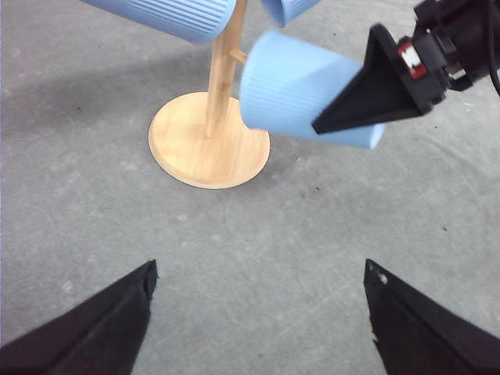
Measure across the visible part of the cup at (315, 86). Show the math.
Real size: about 7.1 cm
Edge pixels: (306, 137), (323, 49)
Size in pixels = sqrt((323 - 306)^2 + (137 - 49)^2) = 90 px
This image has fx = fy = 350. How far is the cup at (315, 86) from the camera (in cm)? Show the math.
Depth = focal length * real size / size in pixels = 350 * 7.1 / 90 = 27.6 cm
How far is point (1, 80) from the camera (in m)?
0.449
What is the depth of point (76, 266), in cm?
34.4
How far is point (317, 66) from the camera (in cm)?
27.8
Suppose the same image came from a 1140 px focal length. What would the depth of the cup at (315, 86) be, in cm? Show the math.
Depth = focal length * real size / size in pixels = 1140 * 7.1 / 90 = 89.9 cm
